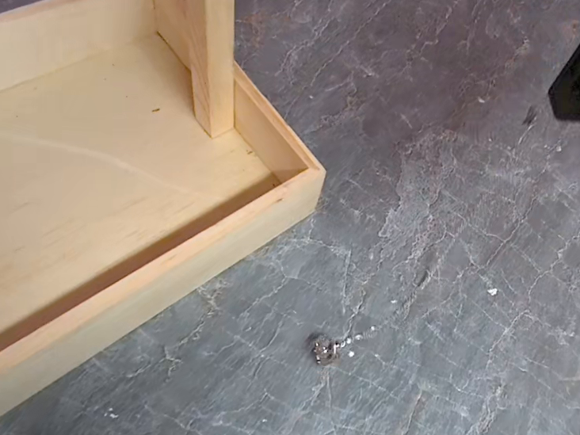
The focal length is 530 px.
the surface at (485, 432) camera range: 25.8cm
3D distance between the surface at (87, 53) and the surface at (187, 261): 14.8cm
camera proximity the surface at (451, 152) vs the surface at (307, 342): the surface at (307, 342)
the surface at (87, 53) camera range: 33.6cm
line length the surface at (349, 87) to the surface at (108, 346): 20.8cm
